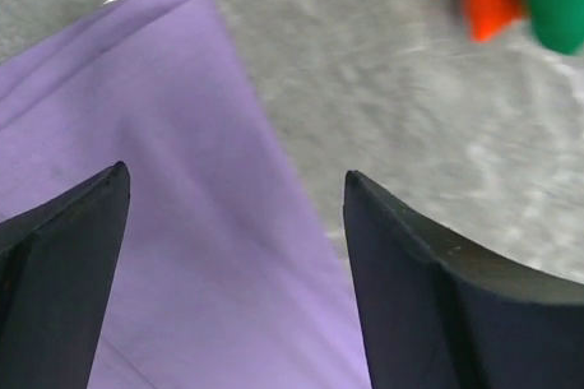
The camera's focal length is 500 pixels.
Input: Quick sanity check: is the lavender cloth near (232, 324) closer than 0.05m to the end effector tips?
Output: No.
